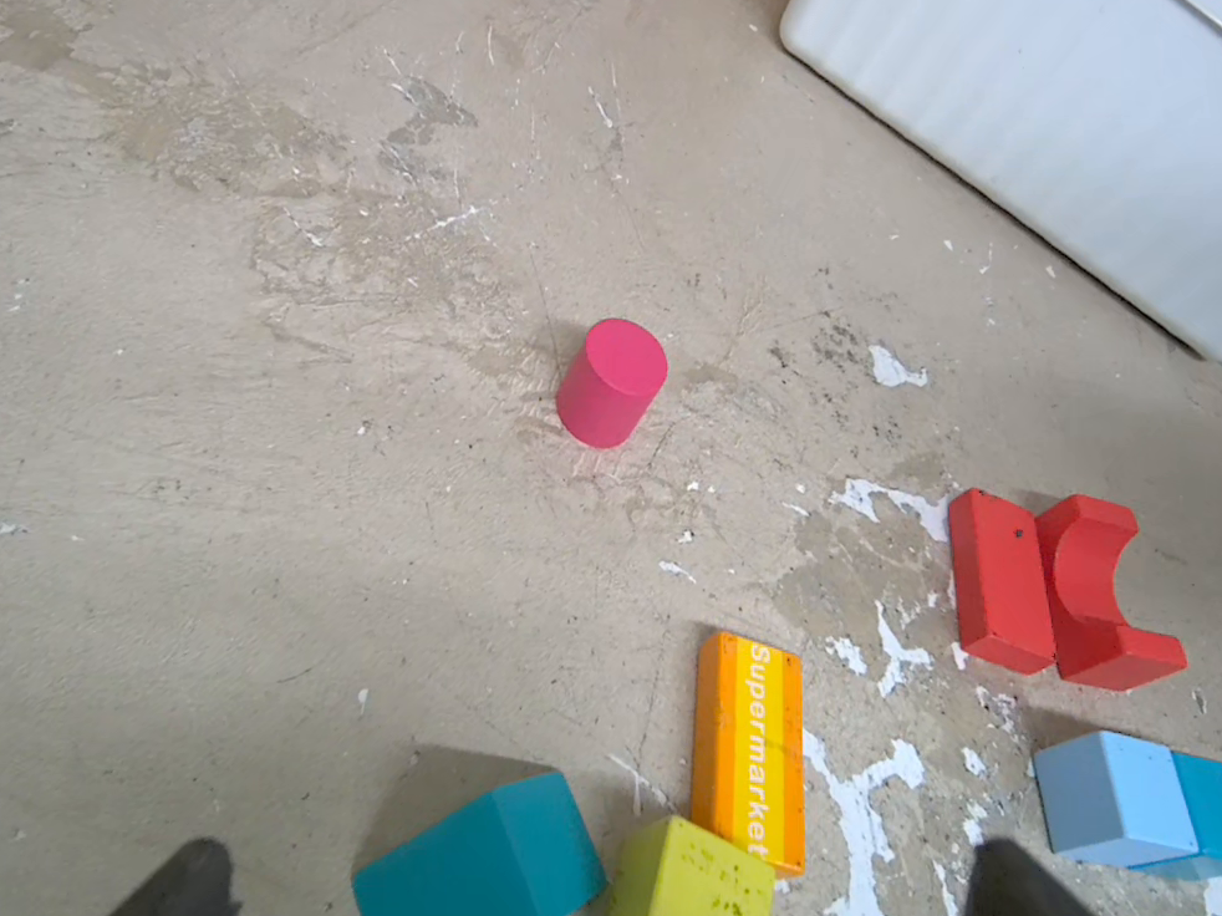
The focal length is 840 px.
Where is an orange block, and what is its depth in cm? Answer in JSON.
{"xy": [748, 749], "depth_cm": 23.5}
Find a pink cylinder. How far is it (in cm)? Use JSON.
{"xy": [611, 385], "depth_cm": 26.6}
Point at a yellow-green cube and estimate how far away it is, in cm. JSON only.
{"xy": [686, 910], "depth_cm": 19.2}
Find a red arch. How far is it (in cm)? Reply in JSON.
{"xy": [1099, 591], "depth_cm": 32.8}
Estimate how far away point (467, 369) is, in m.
0.29
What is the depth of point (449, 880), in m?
0.19
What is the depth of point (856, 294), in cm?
38.9
